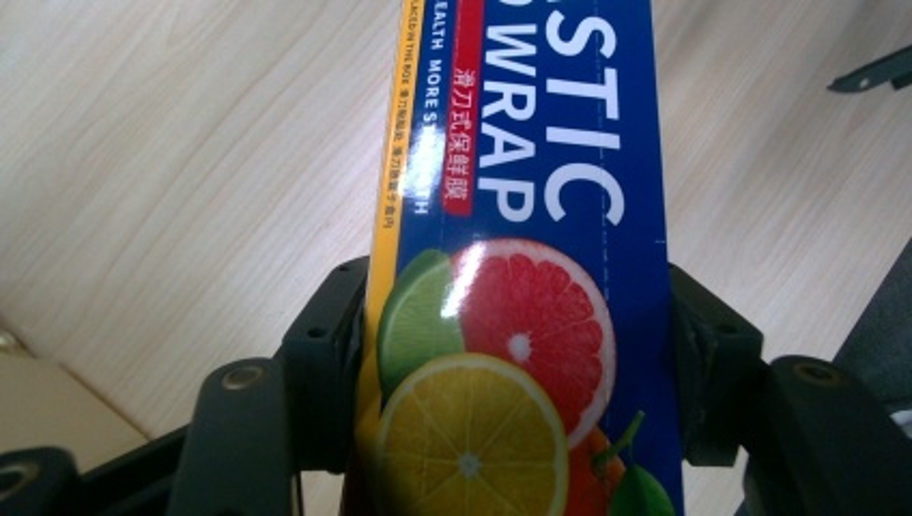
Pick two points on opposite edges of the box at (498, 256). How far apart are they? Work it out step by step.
Real span ≈ 5.5 cm
Edge pixels: (373, 256), (665, 256)
Apparent span = 665 − 373 = 292 px
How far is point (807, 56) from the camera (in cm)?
29.0
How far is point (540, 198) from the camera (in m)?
0.088
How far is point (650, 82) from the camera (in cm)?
9.9
